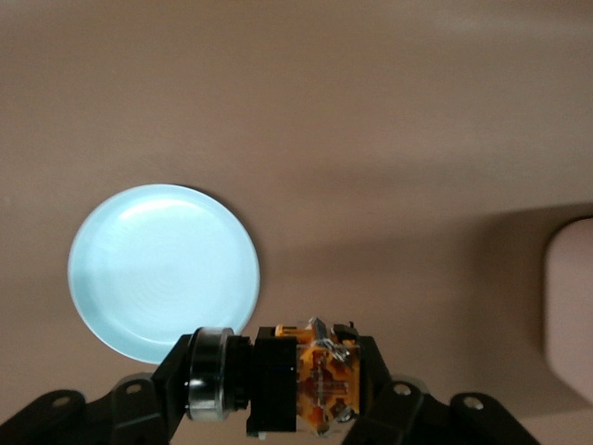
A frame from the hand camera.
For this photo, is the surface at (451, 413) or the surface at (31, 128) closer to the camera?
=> The surface at (451, 413).
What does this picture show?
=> A light blue round plate lies on a plain brownish surface, with black gripper fingers holding a clear and orange object with dark and metallic parts, and a pale rounded object at the right edge.
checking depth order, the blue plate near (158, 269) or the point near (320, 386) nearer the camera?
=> The point near (320, 386).
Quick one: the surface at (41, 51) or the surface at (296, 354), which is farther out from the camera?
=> The surface at (41, 51).
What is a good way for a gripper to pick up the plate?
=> Grasp it gently by the rim and keep it level while lifting.
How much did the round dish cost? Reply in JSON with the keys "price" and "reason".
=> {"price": null, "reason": "The price can't be told from the photo."}
